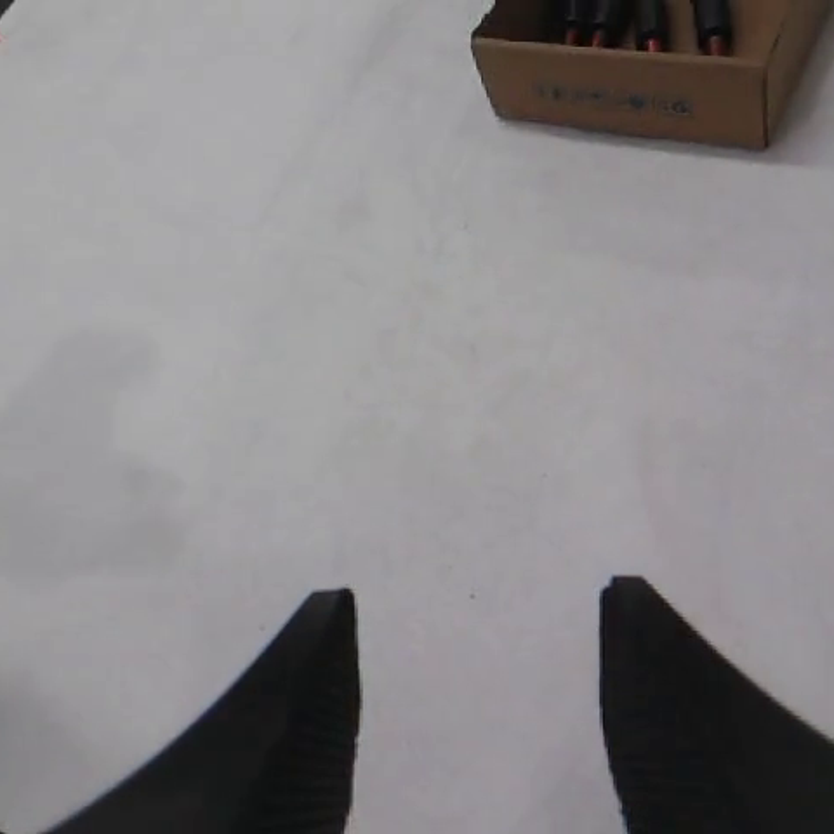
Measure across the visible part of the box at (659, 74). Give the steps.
Actual size ~ 14.9 cm
Opposite edges: (480, 74), (800, 74)
Apparent size = 800 - 480 = 320 px
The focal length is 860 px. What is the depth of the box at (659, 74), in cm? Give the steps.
Depth = focal length * actual size / apparent size = 860 * 14.9 / 320 = 40.0 cm
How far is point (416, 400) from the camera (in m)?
0.382
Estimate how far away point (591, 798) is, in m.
0.282
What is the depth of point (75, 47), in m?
0.625
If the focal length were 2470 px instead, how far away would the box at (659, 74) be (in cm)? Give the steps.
Depth = focal length * actual size / apparent size = 2470 * 14.9 / 320 = 115.0 cm
